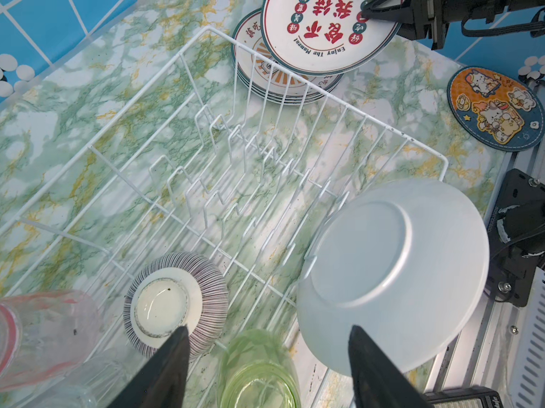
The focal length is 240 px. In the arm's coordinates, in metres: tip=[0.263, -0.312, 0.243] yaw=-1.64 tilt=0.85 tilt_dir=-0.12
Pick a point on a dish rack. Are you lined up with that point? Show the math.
Dish rack: pixel (225, 179)
Spot straight below the gripper: (254, 315)
Error right in the picture ≈ -0.046 m
Error up in the picture ≈ 0.177 m
Picture right, in the arm's axes = (cos(yaw), sin(yaw)) = (cos(-1.64), sin(-1.64)) = (-0.069, -0.998)
Picture up, in the arm's axes = (-sin(yaw), cos(yaw)) = (0.998, -0.069)
Move = error right × picture right + error up × picture up = -0.046 × (-0.069, -0.998) + 0.177 × (0.998, -0.069) = (0.180, 0.034) m
New position = tip + move = (0.263, -0.312) + (0.180, 0.034) = (0.443, -0.278) m
Length of the move = √(0.180² + 0.034²) = 0.183 m
Lined up (within 0.02 m)? 0.183 ≥ 0.02, so no
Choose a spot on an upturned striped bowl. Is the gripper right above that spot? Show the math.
Upturned striped bowl: pixel (176, 302)
Spot straight below the gripper: (254, 315)
Error right in the picture ≈ -0.076 m
Error up in the picture ≈ 0.014 m
Picture right, in the arm's axes = (cos(yaw), sin(yaw)) = (cos(-1.64), sin(-1.64)) = (-0.069, -0.998)
Picture up, in the arm's axes = (-sin(yaw), cos(yaw)) = (0.998, -0.069)
Move = error right × picture right + error up × picture up = -0.076 × (-0.069, -0.998) + 0.014 × (0.998, -0.069) = (0.019, 0.075) m
New position = tip + move = (0.263, -0.312) + (0.019, 0.075) = (0.282, -0.237) m
Length of the move = √(0.019² + 0.075²) = 0.077 m
Lined up (within 0.02 m)? 0.077 ≥ 0.02, so no
